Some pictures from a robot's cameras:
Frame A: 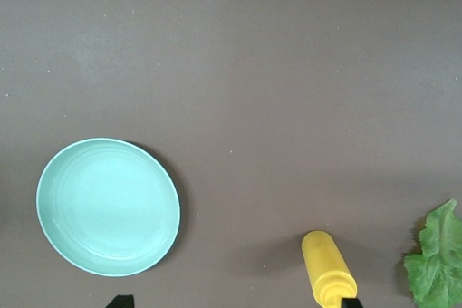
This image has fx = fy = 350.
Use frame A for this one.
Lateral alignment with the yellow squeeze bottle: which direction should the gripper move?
right
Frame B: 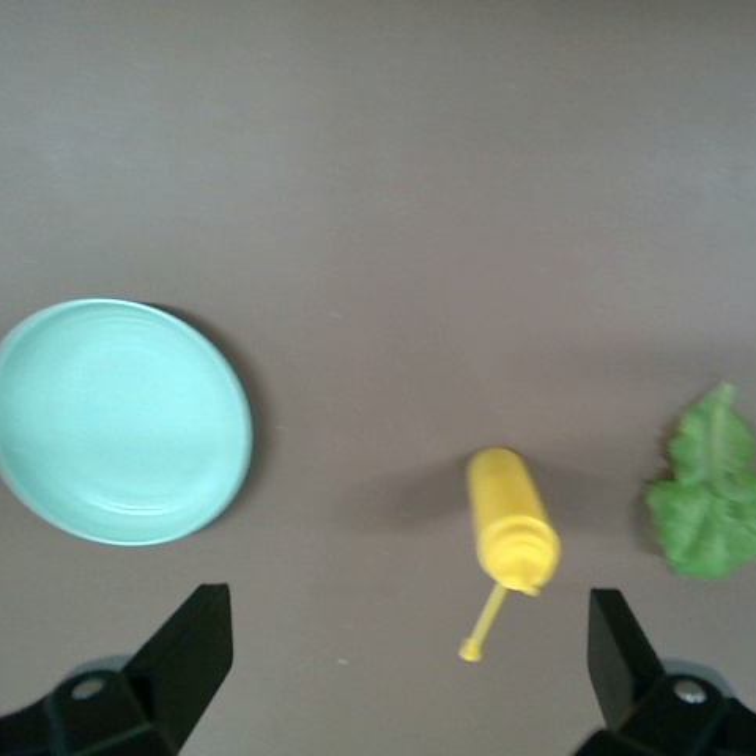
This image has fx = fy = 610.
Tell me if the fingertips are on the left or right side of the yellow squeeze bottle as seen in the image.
left
